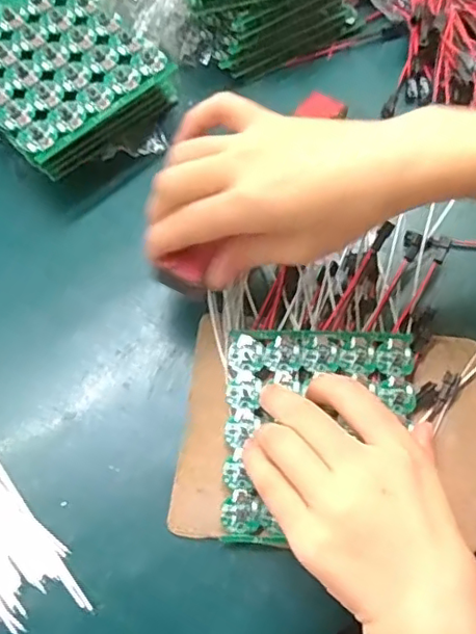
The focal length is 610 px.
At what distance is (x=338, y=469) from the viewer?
274mm

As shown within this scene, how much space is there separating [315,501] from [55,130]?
26.8 centimetres

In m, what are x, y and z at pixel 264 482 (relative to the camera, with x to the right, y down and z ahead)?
(0.013, 0.079, 0.286)

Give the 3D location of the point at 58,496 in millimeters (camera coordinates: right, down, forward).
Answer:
(-99, 99, 338)

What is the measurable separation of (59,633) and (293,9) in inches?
16.66

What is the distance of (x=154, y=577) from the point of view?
32.3 cm

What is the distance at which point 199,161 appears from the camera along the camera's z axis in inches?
12.13

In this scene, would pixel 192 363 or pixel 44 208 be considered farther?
pixel 44 208

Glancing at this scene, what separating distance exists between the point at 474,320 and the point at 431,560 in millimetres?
177

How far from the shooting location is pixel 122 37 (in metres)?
0.408

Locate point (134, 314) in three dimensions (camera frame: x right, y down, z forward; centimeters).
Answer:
(-6.4, -0.1, 38.4)

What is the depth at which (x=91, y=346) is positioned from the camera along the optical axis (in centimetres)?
37.4

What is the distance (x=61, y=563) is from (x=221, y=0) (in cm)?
37.0

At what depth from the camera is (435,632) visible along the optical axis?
0.241 m

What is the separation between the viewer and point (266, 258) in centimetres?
32.0

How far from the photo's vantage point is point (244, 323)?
377 mm

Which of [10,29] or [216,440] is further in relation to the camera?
[10,29]

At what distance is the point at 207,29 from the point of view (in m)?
0.454

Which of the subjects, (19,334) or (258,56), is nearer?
(19,334)

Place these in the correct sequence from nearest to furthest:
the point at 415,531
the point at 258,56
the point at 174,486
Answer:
the point at 415,531
the point at 174,486
the point at 258,56

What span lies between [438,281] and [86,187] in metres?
0.242

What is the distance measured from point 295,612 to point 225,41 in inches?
14.78

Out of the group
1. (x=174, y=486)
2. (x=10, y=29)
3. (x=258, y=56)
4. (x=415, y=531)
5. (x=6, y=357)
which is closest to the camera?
(x=415, y=531)
